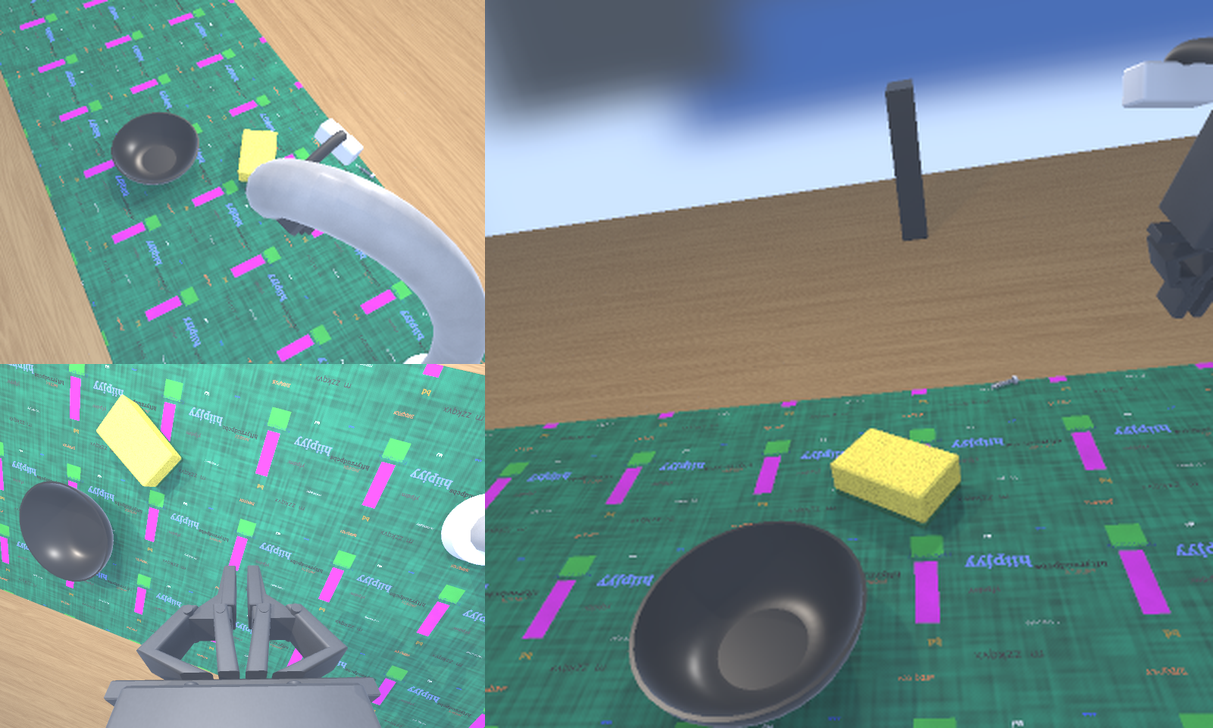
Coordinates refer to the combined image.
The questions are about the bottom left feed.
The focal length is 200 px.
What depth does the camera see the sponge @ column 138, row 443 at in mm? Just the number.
269

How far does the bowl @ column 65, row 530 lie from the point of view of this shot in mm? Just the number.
363

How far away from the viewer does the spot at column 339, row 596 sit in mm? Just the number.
312

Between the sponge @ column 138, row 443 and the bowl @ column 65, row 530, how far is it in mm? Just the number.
237

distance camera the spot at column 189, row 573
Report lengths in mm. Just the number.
348

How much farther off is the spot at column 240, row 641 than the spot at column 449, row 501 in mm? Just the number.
110

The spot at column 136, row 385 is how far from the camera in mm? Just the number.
285

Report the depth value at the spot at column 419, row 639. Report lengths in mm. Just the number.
308

